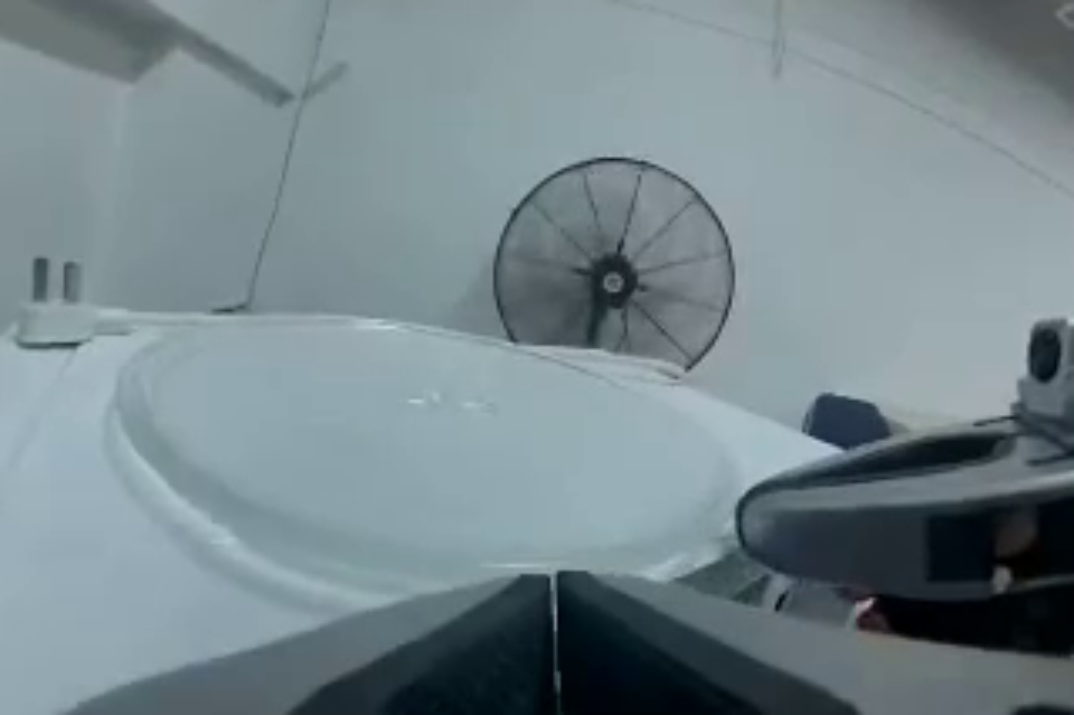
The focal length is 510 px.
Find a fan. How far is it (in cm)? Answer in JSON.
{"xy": [612, 256], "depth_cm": 164.3}
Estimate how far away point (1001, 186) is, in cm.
189.7
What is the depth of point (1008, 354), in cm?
200.9
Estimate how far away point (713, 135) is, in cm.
181.3
